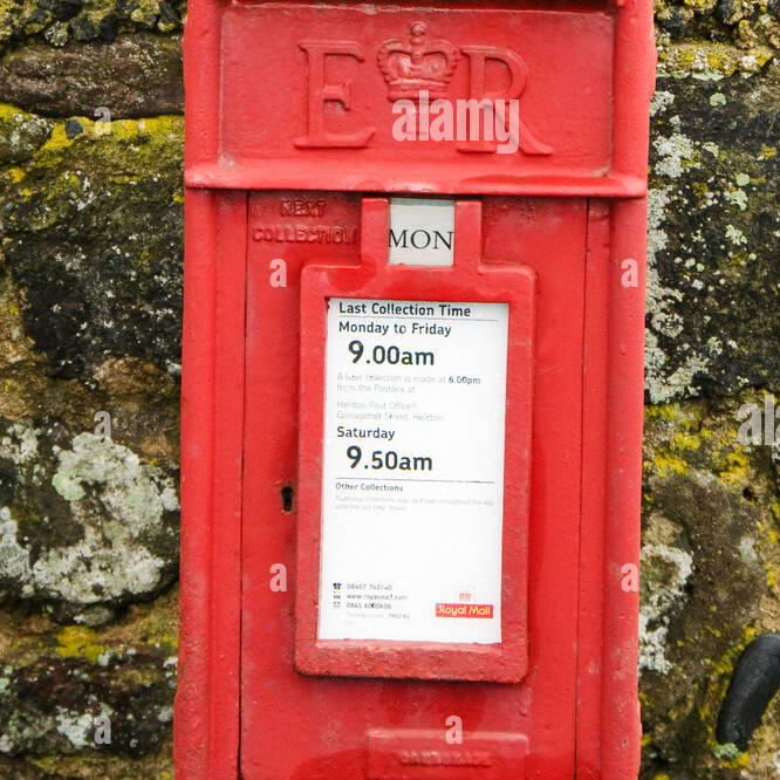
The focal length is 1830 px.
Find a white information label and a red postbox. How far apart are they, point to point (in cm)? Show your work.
White information label: pixel (414, 470), depth ≈ 98.2 cm
Red postbox: pixel (414, 280), depth ≈ 96.3 cm
Difference in the image plane ≈ 10.3 cm
Depth difference = 98.2 - 96.3 = 1.9 cm
Total distance = sqrt(difference in the image plane^2 + depth difference^2) = sqrt(10.3^2 + 1.9^2) = 10.5 cm
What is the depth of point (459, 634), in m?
0.984
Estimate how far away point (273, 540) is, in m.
0.990
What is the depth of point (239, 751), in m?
0.994
